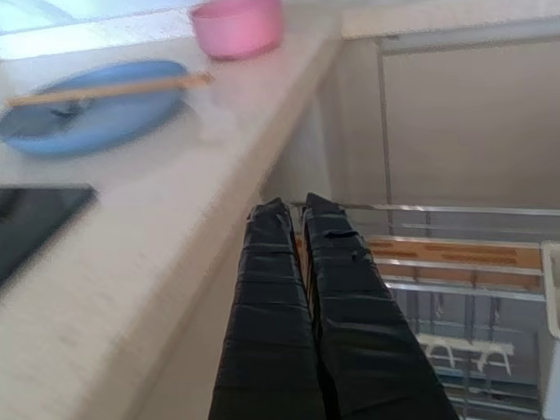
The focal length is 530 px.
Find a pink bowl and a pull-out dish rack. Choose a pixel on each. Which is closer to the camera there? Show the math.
Pink bowl: pixel (238, 22), depth ≈ 61.3 cm
Pull-out dish rack: pixel (461, 213), depth ≈ 87.3 cm
Compare the depths: 61.3 < 87.3
Answer: pink bowl
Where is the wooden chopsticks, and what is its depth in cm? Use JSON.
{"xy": [109, 90], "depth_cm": 53.7}
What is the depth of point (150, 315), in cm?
30.2
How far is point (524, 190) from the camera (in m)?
0.818
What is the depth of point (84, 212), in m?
0.400
